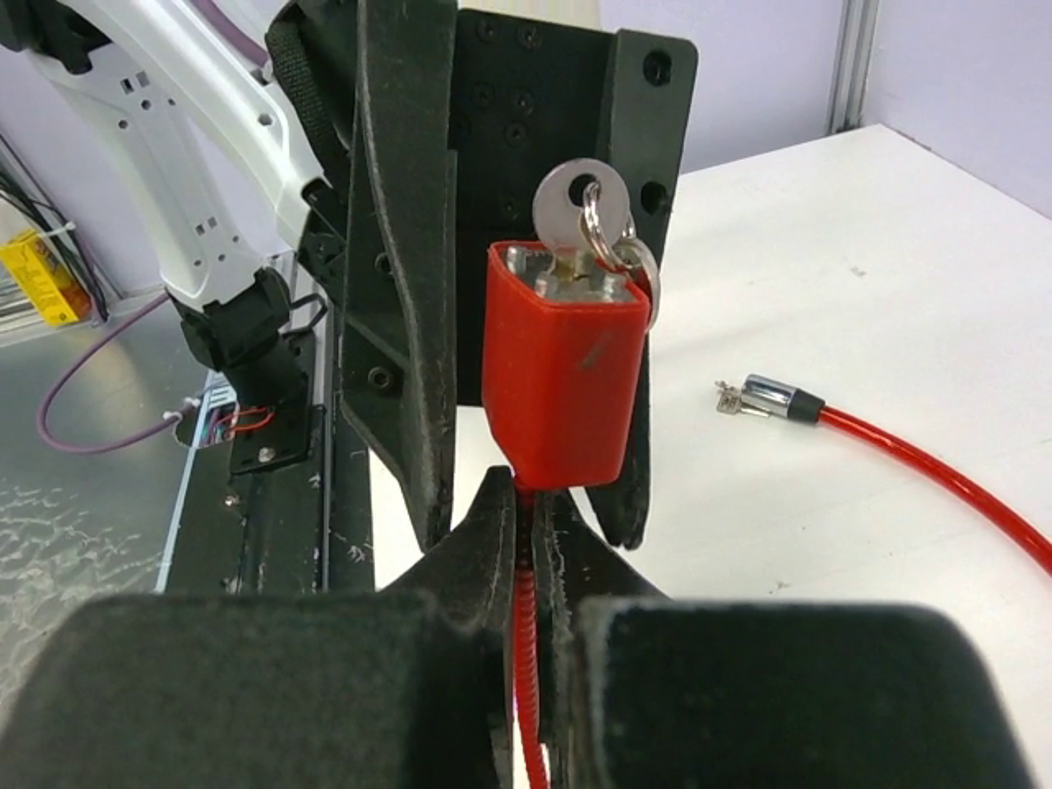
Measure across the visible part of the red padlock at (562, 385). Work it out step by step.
Physical size ~ 3.4 cm
Endpoints: (557, 487), (569, 278)
Size in pixels = sqrt((569 - 557)**2 + (487 - 278)**2) = 209 px
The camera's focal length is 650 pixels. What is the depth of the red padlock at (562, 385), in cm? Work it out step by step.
Distance from the camera = focal length * physical size / size in pixels = 650 * 3.4 / 209 = 10.6 cm
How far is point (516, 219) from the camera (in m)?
0.161
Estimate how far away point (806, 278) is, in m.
0.629
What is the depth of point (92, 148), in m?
0.721
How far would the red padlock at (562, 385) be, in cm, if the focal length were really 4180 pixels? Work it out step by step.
Distance from the camera = focal length * physical size / size in pixels = 4180 * 3.4 / 209 = 68.0 cm
